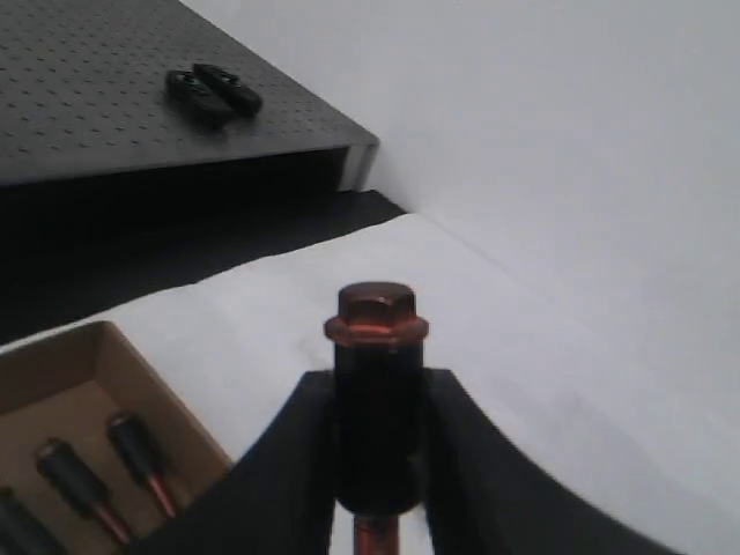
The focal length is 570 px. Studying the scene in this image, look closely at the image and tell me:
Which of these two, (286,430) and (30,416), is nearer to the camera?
(286,430)

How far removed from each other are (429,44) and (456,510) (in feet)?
1.842

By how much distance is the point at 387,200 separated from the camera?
23.19 inches

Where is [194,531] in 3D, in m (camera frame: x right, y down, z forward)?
(-0.020, 0.031, 0.065)

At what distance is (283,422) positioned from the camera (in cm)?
9.3

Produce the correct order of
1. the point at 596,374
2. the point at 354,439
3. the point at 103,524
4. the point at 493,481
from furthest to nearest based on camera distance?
the point at 596,374 → the point at 103,524 → the point at 354,439 → the point at 493,481

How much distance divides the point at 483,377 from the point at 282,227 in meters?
0.203

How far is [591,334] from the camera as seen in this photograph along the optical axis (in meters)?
0.542

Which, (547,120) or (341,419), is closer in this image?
(341,419)

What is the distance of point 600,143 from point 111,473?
45.7cm

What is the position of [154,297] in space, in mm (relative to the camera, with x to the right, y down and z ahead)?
(-137, 29, 364)

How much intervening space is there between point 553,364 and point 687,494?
12.9 centimetres

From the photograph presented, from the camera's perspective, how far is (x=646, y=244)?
1.701 feet

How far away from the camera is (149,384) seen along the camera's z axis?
282 millimetres

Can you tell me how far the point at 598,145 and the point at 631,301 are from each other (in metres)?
0.150

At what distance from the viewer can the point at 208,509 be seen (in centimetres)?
7.0

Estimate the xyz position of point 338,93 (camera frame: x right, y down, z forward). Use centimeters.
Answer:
(-3.8, -18.5, 66.1)

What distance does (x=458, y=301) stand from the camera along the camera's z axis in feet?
1.634

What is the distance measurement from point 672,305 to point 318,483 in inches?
20.26

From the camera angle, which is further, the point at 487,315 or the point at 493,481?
the point at 487,315

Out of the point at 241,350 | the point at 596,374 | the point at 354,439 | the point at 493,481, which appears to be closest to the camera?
the point at 493,481

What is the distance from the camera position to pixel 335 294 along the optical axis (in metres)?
0.443

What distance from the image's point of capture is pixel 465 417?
9.3 centimetres
